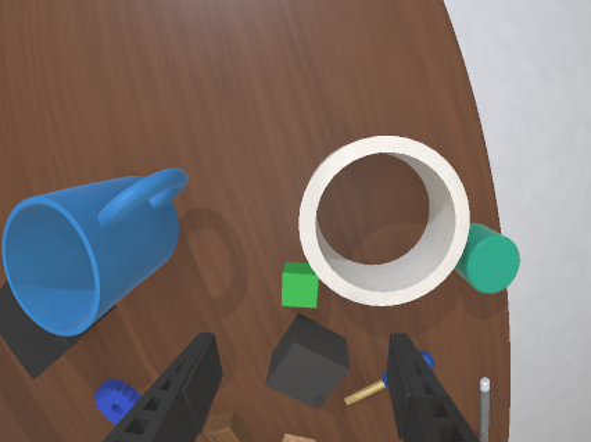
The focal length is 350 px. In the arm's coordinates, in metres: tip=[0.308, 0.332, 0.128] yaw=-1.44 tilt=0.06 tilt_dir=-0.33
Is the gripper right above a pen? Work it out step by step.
Pen: pixel (484, 410)
Where the gripper would land: (311, 250)
Gap right in the picture ≈ 0.152 m
Gap up in the picture ≈ -0.150 m
Picture right, in the arm's axes = (cos(yaw), sin(yaw)) = (cos(-1.44), sin(-1.44)) = (0.130, -0.991)
Picture up, in the arm's axes = (-sin(yaw), cos(yaw)) = (0.991, 0.130)
Move = gap right * picture right + gap up * picture up = 0.152 * (0.130, -0.991) + (-0.150) * (0.991, 0.130) = (-0.129, -0.170) m
Target = tip + move = (0.308, 0.332) + (-0.129, -0.170) = (0.179, 0.162) m
Length of the move = sqrt((-0.129)^2 + (-0.170)^2) = 0.213 m
Lined up (within 0.02 m)? 0.213 >= 0.02, so no
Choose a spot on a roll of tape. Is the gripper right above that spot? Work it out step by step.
Roll of tape: pixel (414, 263)
Where the gripper would land: (311, 250)
Gap right in the picture ≈ 0.065 m
Gap up in the picture ≈ -0.003 m
Picture right, in the arm's axes = (cos(yaw), sin(yaw)) = (cos(-1.44), sin(-1.44)) = (0.130, -0.991)
Picture up, in the arm's axes = (-sin(yaw), cos(yaw)) = (0.991, 0.130)
Move = gap right * picture right + gap up * picture up = 0.065 * (0.130, -0.991) + (-0.003) * (0.991, 0.130) = (0.005, -0.065) m
Target = tip + move = (0.308, 0.332) + (0.005, -0.065) = (0.313, 0.267) m
Length of the move = sqrt(0.005^2 + (-0.065)^2) = 0.065 m
Lined up (within 0.02 m)? 0.065 >= 0.02, so no
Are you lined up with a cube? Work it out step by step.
Cube: pixel (298, 286)
Where the gripper would land: (311, 250)
Gap right in the picture ≈ -0.007 m
Gap up in the picture ≈ -0.016 m
Picture right, in the arm's axes = (cos(yaw), sin(yaw)) = (cos(-1.44), sin(-1.44)) = (0.130, -0.991)
Picture up, in the arm's axes = (-sin(yaw), cos(yaw)) = (0.991, 0.130)
Move = gap right * picture right + gap up * picture up = -0.007 * (0.130, -0.991) + (-0.016) * (0.991, 0.130) = (-0.017, 0.005) m
Target = tip + move = (0.308, 0.332) + (-0.017, 0.005) = (0.291, 0.337) m
Length of the move = sqrt((-0.017)^2 + 0.005^2) = 0.018 m
Lined up (within 0.02 m)? 0.018 < 0.02, so yes
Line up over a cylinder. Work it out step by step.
Cylinder: pixel (489, 259)
Where the gripper would land: (311, 250)
Gap right in the picture ≈ 0.109 m
Gap up in the picture ≈ 0.005 m (measured parallel to the ground, though from here the point appears below the landing spot)
Picture right, in the arm's axes = (cos(yaw), sin(yaw)) = (cos(-1.44), sin(-1.44)) = (0.130, -0.991)
Picture up, in the arm's axes = (-sin(yaw), cos(yaw)) = (0.991, 0.130)
Move = gap right * picture right + gap up * picture up = 0.109 * (0.130, -0.991) + 0.005 * (0.991, 0.130) = (0.019, -0.107) m
Target = tip + move = (0.308, 0.332) + (0.019, -0.107) = (0.327, 0.225) m
Length of the move = sqrt(0.019^2 + (-0.107)^2) = 0.109 m
Already lined up (within 0.02 m)? 0.109 >= 0.02, so no
